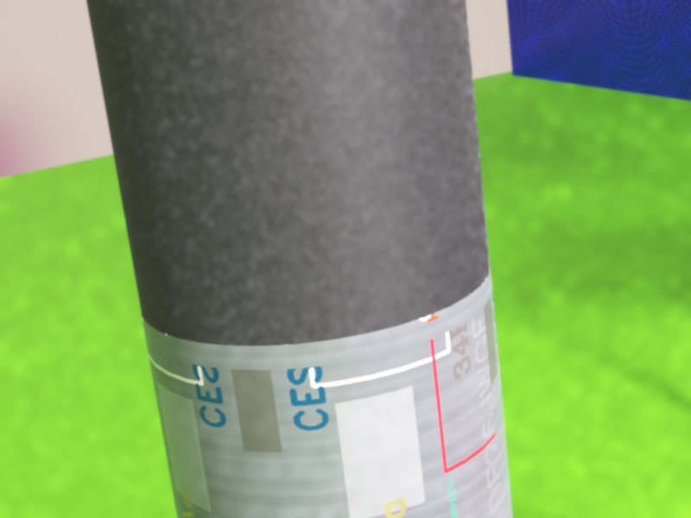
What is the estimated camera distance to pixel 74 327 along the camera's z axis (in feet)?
9.04

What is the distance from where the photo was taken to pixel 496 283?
8.852ft

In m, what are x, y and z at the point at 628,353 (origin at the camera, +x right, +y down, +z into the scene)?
(0.510, 0.170, 2.232)

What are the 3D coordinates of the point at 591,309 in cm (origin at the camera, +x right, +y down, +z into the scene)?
(49.0, 10.1, 247.3)

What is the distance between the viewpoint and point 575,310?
2.48 meters

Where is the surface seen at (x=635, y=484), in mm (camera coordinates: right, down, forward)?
(413, 322, 1766)

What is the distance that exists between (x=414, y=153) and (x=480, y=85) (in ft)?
16.55

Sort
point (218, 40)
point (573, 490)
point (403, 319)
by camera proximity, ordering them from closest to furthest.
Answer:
point (218, 40)
point (403, 319)
point (573, 490)

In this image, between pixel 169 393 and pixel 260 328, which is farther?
pixel 169 393

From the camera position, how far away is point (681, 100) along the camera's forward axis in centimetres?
439.6

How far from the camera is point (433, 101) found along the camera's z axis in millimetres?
270

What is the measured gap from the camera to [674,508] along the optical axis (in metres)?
1.69

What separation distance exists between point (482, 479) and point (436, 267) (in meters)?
0.06

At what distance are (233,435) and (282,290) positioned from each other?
0.127ft

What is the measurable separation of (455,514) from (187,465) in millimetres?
65

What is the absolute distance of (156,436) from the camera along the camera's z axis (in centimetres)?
213.0

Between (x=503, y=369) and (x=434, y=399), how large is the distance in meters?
1.97

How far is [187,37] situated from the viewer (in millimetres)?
255

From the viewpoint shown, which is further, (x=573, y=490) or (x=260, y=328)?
(x=573, y=490)

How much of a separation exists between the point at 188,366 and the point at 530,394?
6.134 ft

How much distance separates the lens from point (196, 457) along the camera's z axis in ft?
0.96

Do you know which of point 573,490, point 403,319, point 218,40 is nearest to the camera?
point 218,40
